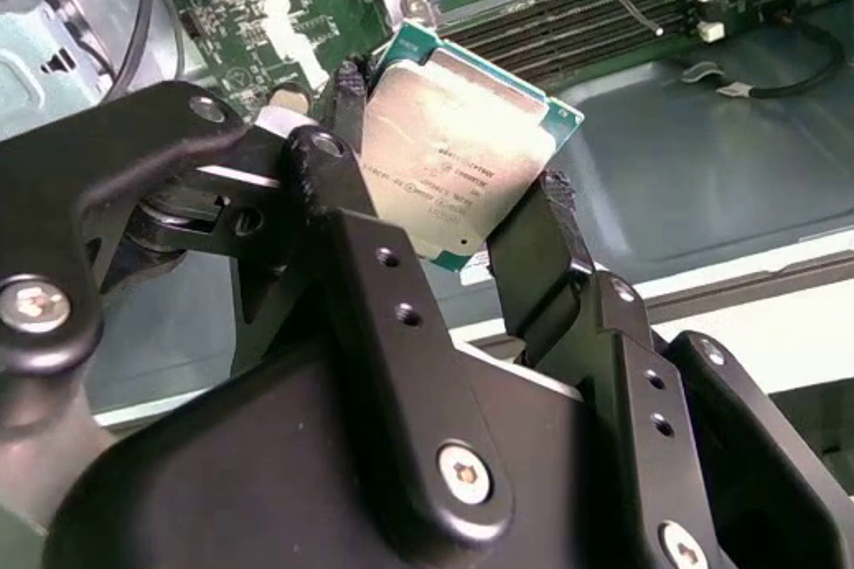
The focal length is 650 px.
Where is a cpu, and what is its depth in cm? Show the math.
Position in the image: (457, 169)
Edge pixels: (367, 77), (518, 198)
Size in the image = sqrt((518 - 367)^2 + (198 - 77)^2) = 193 px
Physical size ≈ 4.5 cm
Depth = focal length * physical size / size in the image = 650 * 4.5 / 193 = 15.2 cm
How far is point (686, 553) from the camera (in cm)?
6.8
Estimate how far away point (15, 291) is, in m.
0.063
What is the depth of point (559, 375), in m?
0.107
